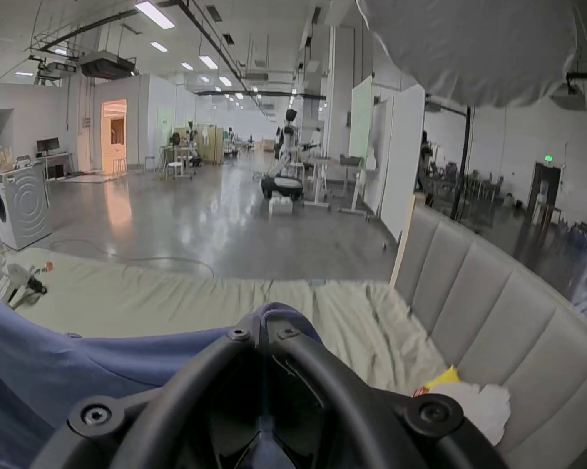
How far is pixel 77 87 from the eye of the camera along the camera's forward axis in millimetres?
3888

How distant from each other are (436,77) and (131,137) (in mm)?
7297

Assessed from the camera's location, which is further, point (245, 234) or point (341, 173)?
point (341, 173)

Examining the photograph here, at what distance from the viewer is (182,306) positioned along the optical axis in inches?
28.67

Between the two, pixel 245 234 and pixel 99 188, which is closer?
pixel 245 234

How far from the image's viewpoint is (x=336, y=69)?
4.58 meters

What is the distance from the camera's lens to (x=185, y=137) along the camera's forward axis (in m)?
5.77

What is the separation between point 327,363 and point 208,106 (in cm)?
761.3

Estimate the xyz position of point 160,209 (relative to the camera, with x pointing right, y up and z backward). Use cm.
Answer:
(-192.3, 33.9, -305.7)

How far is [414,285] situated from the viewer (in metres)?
0.80

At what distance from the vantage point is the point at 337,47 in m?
4.36

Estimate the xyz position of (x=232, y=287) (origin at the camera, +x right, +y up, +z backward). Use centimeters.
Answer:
(-22.8, -20.6, -87.4)

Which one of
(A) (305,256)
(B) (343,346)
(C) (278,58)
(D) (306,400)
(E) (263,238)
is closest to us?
(D) (306,400)

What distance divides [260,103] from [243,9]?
2847 mm

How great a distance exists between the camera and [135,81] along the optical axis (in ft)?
15.51

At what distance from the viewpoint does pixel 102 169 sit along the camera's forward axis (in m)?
5.29

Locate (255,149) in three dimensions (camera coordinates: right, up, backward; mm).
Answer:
(-1046, 2413, -6358)

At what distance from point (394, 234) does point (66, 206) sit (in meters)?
5.05

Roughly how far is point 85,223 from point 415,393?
3.56 m

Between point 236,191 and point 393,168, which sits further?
point 236,191

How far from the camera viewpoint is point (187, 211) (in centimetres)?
311.2

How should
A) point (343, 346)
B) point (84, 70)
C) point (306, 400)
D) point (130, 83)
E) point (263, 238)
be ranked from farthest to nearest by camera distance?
point (130, 83), point (84, 70), point (263, 238), point (343, 346), point (306, 400)

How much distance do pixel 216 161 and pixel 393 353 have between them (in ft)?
21.83
